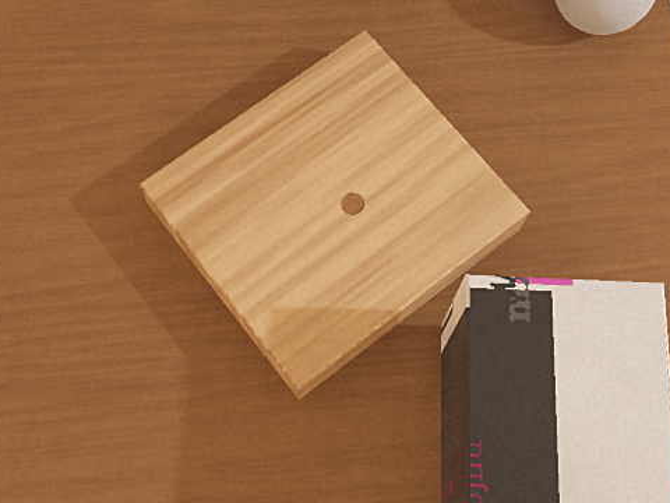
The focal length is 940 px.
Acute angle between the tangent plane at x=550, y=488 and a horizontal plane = 0 degrees
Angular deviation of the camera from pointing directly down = 19 degrees
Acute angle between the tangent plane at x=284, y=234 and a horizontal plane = 0 degrees
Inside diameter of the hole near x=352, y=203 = 0.3 inches
